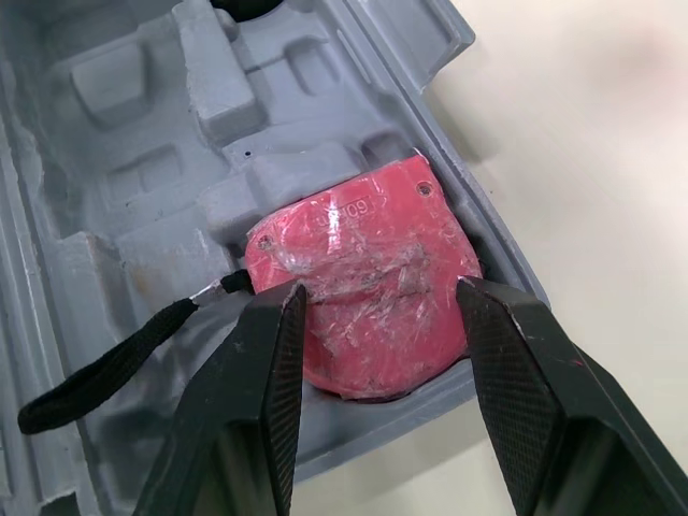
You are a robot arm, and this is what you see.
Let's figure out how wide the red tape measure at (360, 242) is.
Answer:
47 millimetres
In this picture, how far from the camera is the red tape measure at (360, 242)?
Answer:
Roughly 109 millimetres.
